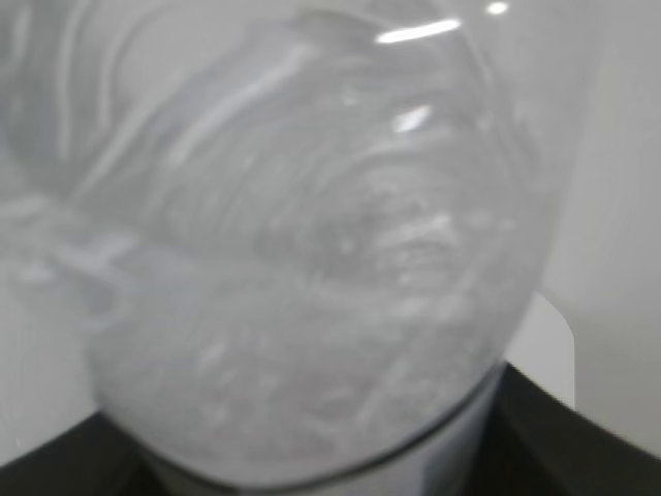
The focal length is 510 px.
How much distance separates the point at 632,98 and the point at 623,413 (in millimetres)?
372

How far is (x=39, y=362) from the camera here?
0.753 feet

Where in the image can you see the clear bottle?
[311, 259]

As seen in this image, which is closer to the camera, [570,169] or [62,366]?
[62,366]

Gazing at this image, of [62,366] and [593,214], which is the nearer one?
[62,366]

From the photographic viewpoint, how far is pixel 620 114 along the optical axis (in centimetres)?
38.9

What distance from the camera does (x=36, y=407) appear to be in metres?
0.219

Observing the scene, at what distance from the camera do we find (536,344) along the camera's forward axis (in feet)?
1.532

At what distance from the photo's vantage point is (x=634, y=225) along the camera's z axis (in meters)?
0.438

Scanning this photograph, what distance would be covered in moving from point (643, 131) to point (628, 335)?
0.734 feet

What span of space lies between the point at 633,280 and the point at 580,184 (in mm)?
113

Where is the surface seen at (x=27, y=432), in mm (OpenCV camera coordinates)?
(-127, 85, 213)

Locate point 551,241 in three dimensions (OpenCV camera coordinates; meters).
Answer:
(0.204, 0.011, 0.476)

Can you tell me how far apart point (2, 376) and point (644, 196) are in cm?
45.4

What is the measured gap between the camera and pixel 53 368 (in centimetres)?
23.1

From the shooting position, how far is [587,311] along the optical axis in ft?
1.679

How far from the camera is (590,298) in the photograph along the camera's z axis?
50.1cm

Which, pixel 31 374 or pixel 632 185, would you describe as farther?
pixel 632 185
